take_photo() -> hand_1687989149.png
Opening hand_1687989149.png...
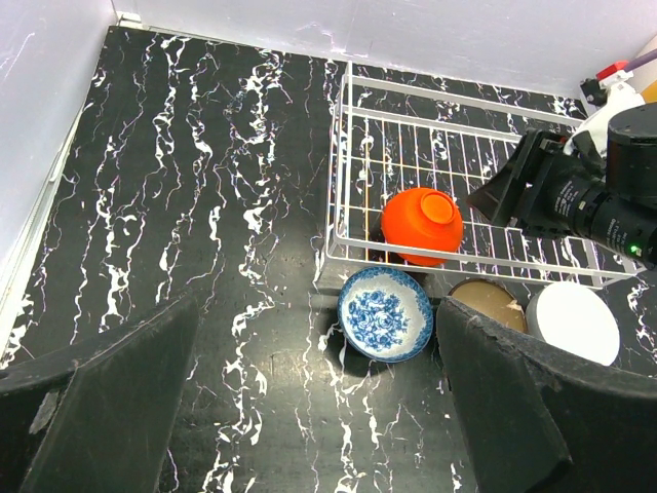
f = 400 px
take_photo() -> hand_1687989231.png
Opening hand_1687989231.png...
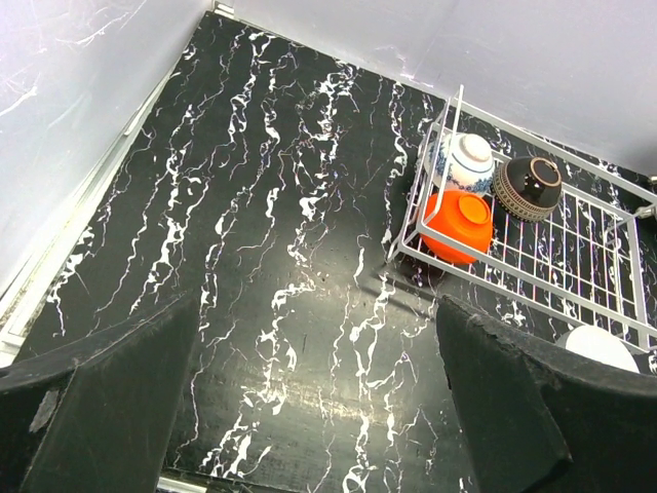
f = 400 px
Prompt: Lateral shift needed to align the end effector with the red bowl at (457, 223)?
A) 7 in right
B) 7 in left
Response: A

